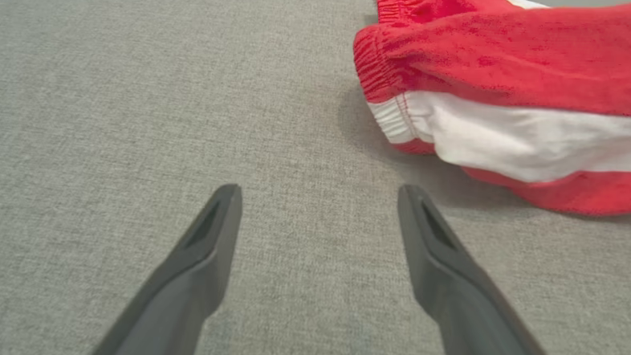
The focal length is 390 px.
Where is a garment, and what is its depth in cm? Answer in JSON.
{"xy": [630, 107], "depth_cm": 15.2}
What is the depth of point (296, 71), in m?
0.24
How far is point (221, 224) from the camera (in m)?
0.09
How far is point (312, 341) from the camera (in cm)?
13.8
